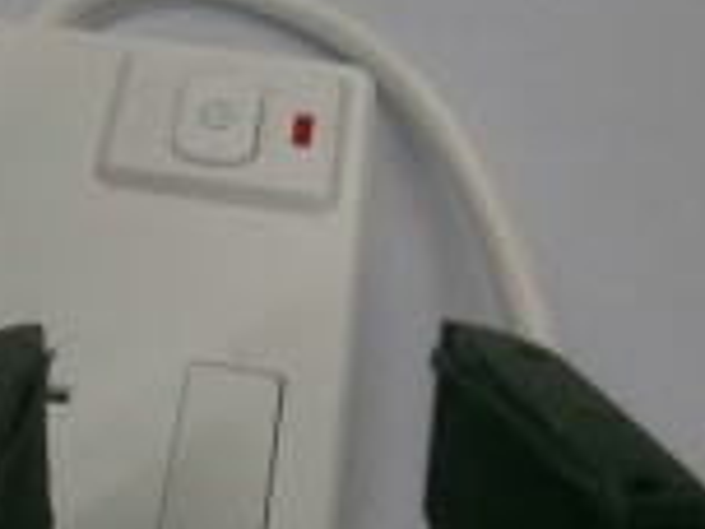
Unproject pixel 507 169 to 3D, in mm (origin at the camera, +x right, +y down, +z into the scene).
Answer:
(28, -18, 206)

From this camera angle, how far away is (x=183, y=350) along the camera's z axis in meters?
0.144

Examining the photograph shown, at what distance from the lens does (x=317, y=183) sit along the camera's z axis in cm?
16.3

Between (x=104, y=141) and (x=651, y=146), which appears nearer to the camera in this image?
(x=104, y=141)

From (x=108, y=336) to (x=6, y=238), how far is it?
2.4 cm

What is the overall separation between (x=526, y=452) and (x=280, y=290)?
0.073 m

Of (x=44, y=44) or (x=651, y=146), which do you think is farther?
(x=651, y=146)

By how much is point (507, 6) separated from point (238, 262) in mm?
105

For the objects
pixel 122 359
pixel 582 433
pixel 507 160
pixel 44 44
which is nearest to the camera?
pixel 582 433

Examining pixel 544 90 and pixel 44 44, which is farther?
pixel 544 90

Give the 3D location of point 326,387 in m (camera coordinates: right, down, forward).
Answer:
(-0.004, 0.018, 0.146)

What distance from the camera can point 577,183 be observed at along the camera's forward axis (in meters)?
0.207

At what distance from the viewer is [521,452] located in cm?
8.7

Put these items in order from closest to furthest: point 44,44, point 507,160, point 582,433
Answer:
1. point 582,433
2. point 44,44
3. point 507,160

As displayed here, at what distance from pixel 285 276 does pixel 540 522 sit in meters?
0.077

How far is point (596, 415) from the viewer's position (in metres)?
0.089

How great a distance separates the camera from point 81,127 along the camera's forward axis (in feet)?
0.535

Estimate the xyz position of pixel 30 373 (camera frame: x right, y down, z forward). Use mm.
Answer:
(-30, 10, 89)

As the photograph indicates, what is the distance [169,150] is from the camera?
6.36 inches

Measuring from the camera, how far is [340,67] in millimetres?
179

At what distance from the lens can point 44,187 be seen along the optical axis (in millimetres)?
155

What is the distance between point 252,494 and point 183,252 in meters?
0.040

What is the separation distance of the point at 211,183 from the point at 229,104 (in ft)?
0.053
